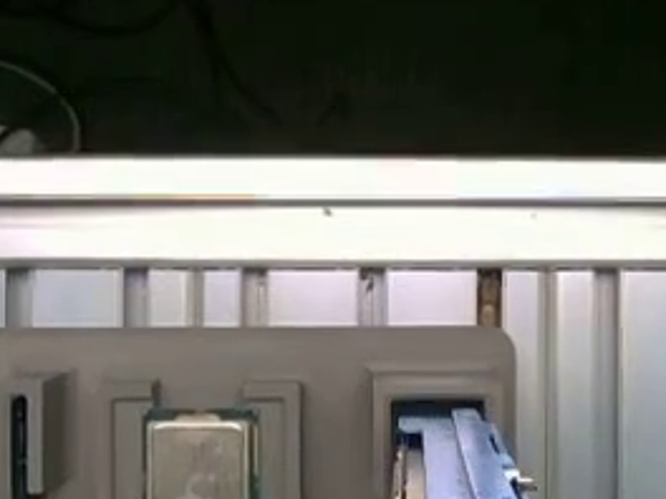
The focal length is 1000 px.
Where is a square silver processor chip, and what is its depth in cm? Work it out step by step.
Position in the image: (200, 467)
Edge pixels: (145, 466), (256, 466)
Size in the image = 256 - 145 = 111 px
Physical size: about 3.5 cm
Depth = focal length * physical size / size in the image = 1000 * 3.5 / 111 = 31.5 cm
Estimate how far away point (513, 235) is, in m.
0.342
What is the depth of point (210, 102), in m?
1.169
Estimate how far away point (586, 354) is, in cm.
34.2
